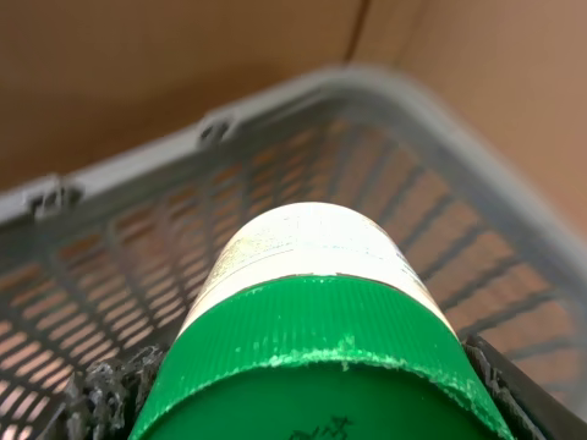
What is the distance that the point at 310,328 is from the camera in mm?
63

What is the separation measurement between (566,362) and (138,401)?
1.001ft

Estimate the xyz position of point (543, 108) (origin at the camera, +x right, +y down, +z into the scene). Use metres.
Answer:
(0.309, -0.138, 0.467)

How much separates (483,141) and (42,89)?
0.528 m

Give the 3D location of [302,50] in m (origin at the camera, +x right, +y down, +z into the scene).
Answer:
(0.012, -0.205, 0.479)

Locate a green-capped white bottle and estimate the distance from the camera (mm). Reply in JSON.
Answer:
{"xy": [310, 263], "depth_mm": 82}

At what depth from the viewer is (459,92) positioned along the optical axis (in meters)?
0.552

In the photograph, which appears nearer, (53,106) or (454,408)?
(454,408)

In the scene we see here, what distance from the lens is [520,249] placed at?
0.968ft

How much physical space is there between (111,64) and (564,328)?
0.418 meters

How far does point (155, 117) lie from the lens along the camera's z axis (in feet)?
1.371

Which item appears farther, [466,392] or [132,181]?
[132,181]

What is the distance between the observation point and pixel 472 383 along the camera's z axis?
0.211 feet

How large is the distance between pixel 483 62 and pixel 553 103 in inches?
4.04

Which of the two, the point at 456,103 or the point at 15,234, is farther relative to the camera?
the point at 456,103

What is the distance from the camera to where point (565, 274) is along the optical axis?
10.67 inches

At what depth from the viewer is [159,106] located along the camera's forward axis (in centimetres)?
41.0

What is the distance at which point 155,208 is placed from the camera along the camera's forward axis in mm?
278

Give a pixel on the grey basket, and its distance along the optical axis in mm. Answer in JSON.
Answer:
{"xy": [504, 232], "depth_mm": 301}
